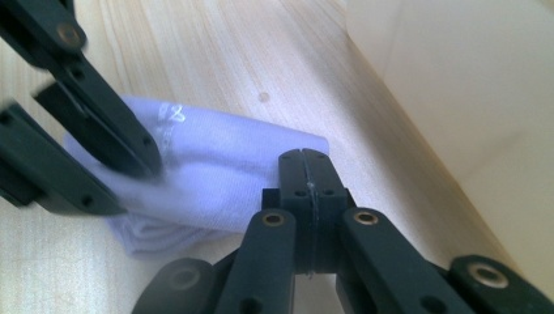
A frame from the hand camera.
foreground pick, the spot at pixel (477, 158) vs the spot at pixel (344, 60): The spot at pixel (477, 158)
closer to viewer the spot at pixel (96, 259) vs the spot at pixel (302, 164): The spot at pixel (302, 164)
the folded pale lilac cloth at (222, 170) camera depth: 103mm
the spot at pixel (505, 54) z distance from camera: 71mm
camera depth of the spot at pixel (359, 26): 140mm
